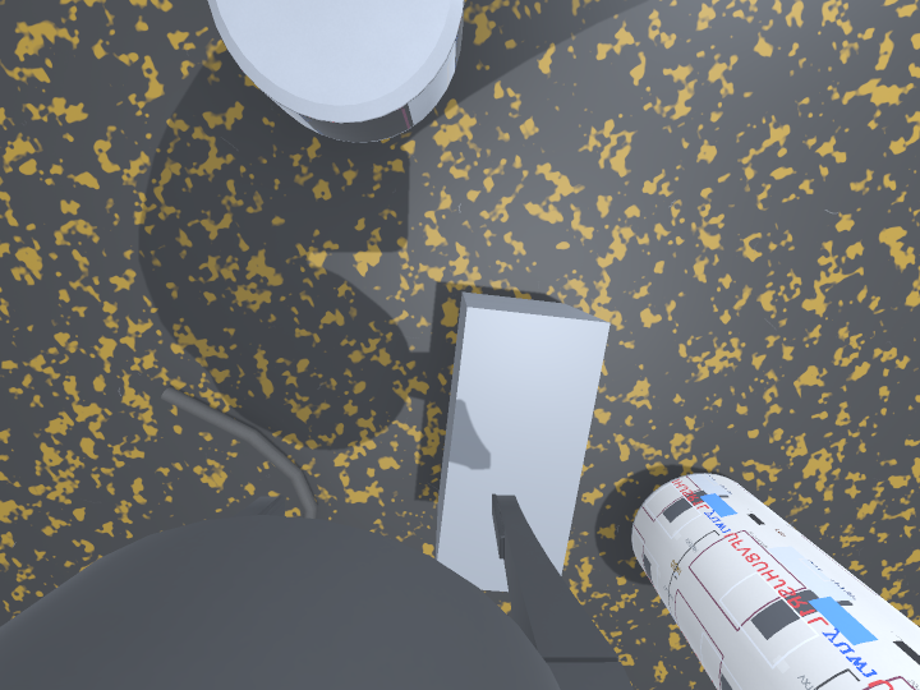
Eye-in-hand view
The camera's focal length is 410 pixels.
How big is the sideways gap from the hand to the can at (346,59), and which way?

1.6 cm to the left

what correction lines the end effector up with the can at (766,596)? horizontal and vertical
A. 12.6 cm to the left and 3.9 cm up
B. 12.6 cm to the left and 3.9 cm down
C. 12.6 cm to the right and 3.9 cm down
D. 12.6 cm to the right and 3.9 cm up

C.

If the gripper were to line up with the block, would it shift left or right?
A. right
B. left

A.

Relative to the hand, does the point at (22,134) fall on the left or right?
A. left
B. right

A.

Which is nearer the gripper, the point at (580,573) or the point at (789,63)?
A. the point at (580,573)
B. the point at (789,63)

A.

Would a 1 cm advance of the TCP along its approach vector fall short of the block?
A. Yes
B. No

A.

